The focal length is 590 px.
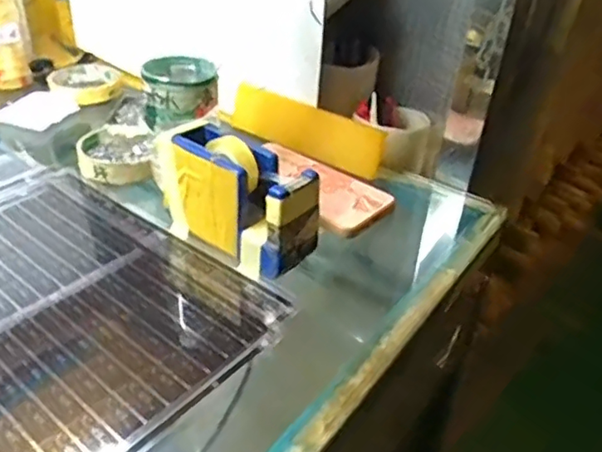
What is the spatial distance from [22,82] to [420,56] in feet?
1.643

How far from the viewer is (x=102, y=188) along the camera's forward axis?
559mm

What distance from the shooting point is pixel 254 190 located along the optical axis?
45.3 centimetres

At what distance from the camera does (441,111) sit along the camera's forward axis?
658 millimetres

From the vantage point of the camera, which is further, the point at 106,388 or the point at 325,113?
the point at 325,113

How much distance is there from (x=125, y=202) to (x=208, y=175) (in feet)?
0.423

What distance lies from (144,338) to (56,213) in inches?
7.27

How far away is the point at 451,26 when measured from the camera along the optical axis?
599 mm

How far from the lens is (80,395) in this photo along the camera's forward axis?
0.353 metres

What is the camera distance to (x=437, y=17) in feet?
2.036

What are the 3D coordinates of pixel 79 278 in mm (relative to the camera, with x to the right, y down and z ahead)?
(-168, 40, 444)

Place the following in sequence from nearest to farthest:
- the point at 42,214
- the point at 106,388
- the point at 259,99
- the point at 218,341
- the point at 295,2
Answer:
the point at 106,388
the point at 218,341
the point at 42,214
the point at 295,2
the point at 259,99

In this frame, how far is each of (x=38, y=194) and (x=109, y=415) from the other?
0.272m

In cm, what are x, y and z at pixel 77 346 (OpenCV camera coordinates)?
(-14.6, 7.9, 38.5)

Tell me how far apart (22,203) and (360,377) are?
0.340 metres

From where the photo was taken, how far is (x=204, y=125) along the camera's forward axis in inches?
19.46

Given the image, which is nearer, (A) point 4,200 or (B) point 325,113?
(A) point 4,200

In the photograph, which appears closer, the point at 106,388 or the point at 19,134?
the point at 106,388

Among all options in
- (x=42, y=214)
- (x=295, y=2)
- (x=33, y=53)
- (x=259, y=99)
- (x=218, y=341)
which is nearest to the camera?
(x=218, y=341)

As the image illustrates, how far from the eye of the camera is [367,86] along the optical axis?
2.196 ft

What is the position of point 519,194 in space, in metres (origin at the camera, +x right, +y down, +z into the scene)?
(0.291, -0.042, 0.792)

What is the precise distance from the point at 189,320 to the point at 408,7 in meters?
0.437

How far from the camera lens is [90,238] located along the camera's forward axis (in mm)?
487
